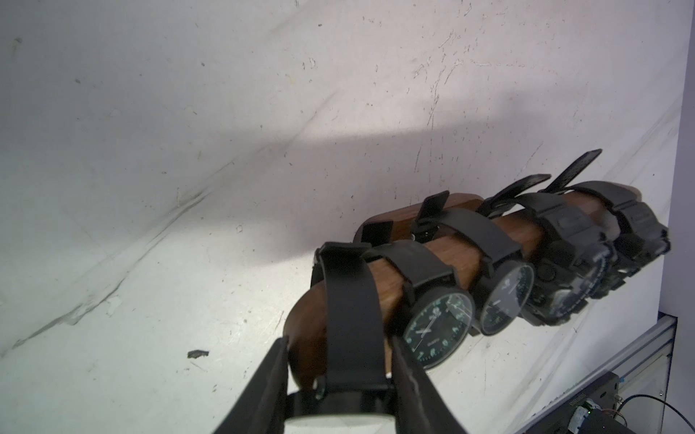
In camera coordinates, the black watch @ 349,300 has a depth of 77 mm.
Between the analogue watch @ 438,327 and pixel 306,287, the one more in the foreground is the analogue watch @ 438,327.
The estimated distance from the black watch @ 349,300 to the stand @ 464,256 is 61 mm.
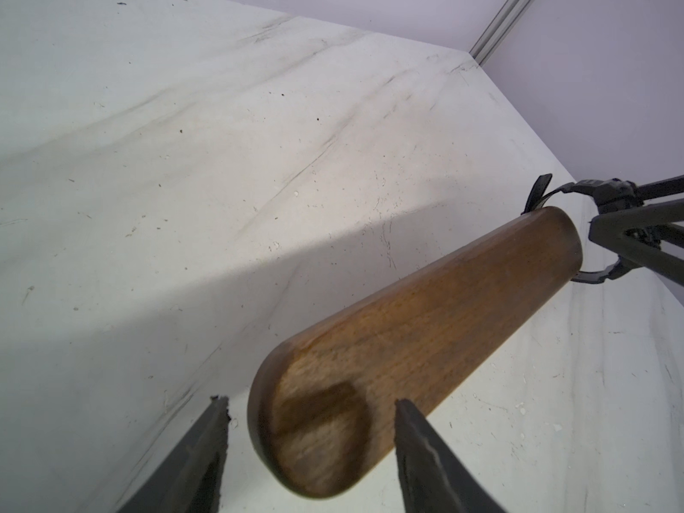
In camera coordinates, the dark brown wooden bar stand @ 423,319 has a depth of 129 mm.
Between pixel 443,105 and pixel 568,469, the one more in the foreground is pixel 568,469.
The estimated distance from the dark brown wooden bar stand @ 423,319 to pixel 252,204 is 154 mm.
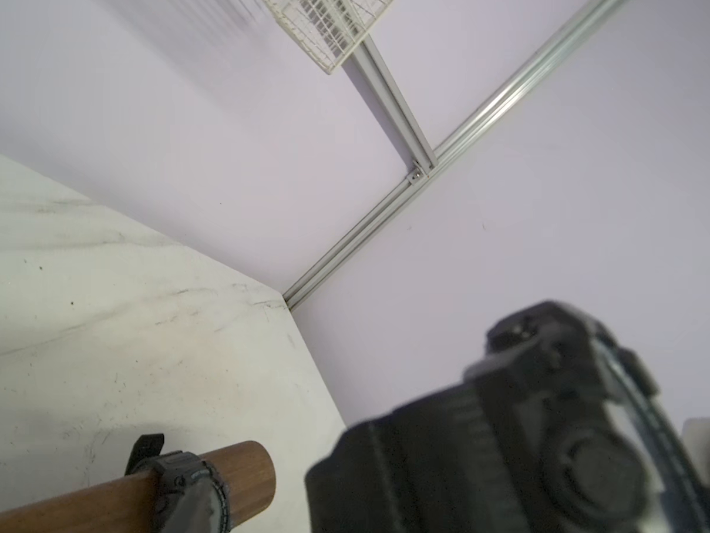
In camera coordinates, pixel 101,90 has a depth of 433 mm.
Between pixel 431,63 and pixel 433,150, the one more in the foreground is pixel 431,63.
The estimated distance from pixel 383,364 to pixel 14,76 is 673 mm.
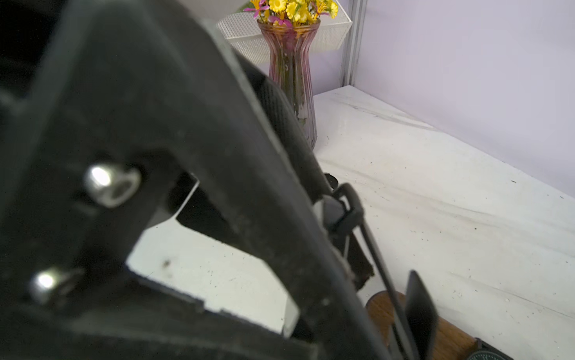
In camera coordinates, the stand @ 453,345 has a depth of 188 mm.
Between pixel 516,127 and pixel 391,205, the one more in the foreground is pixel 391,205.
The estimated distance from pixel 516,127 to the stand @ 453,345 is 475 mm.
